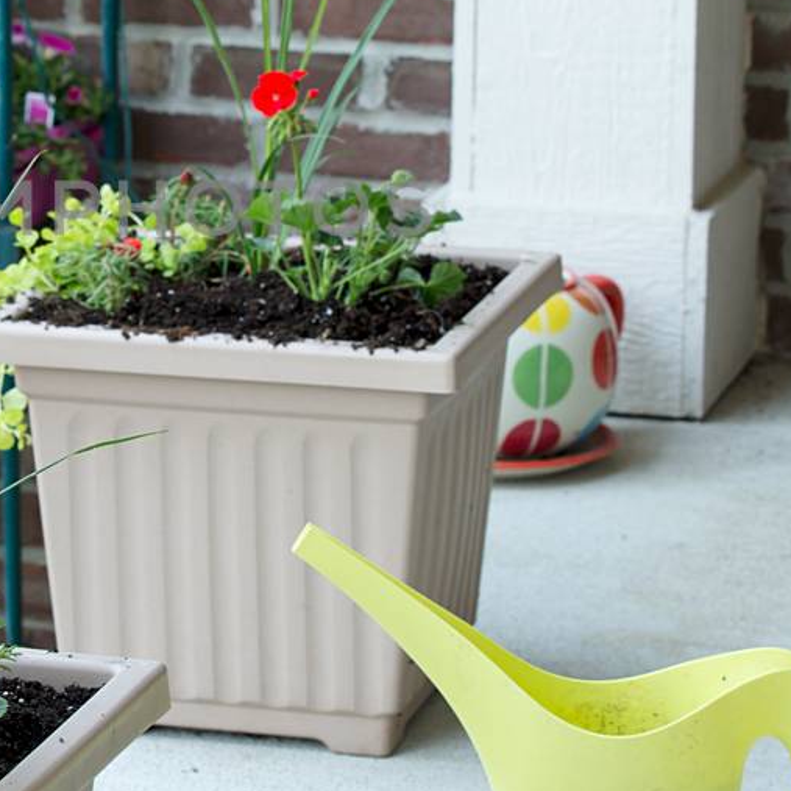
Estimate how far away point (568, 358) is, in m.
2.697
